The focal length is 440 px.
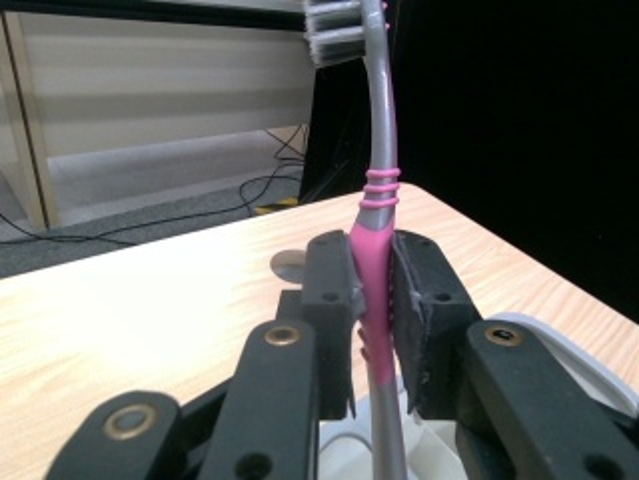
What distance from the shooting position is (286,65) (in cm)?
167.8

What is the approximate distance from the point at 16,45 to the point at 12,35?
2.4cm

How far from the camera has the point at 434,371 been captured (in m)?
0.078

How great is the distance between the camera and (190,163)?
1.968 metres

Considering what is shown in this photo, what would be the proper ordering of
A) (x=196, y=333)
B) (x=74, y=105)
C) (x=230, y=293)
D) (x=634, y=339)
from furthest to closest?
(x=74, y=105)
(x=634, y=339)
(x=230, y=293)
(x=196, y=333)

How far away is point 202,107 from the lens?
1.542 metres

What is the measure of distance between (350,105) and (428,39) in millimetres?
415

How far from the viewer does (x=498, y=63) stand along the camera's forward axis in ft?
3.084

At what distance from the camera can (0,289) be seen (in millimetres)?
311

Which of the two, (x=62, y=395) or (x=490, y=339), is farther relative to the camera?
(x=62, y=395)

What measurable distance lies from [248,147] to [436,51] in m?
1.339

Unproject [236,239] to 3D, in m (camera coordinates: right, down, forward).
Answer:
(-0.078, -0.001, 0.412)

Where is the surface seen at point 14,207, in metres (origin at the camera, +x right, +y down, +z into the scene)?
(-0.992, -0.107, 1.422)

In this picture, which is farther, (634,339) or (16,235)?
(16,235)

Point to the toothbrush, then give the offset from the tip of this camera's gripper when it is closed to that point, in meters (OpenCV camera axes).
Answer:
(380, 201), offset (0.002, -0.016, -0.018)

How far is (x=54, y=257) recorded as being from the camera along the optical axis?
4.389 ft

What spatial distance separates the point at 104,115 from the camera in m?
1.336

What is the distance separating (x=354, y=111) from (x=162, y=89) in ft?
2.054
